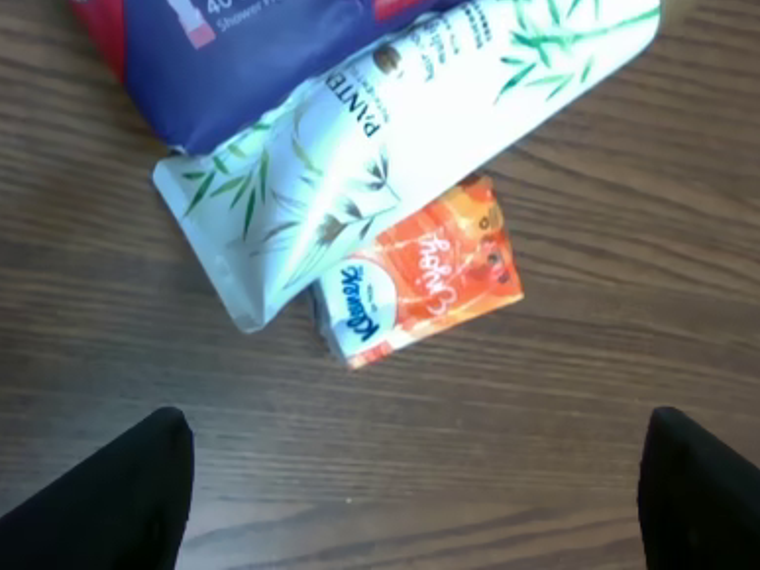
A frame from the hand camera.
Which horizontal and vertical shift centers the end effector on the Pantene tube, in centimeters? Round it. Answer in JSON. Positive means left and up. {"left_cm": 0, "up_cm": 1}
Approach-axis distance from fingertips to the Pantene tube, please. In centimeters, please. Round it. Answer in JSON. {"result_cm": 12}
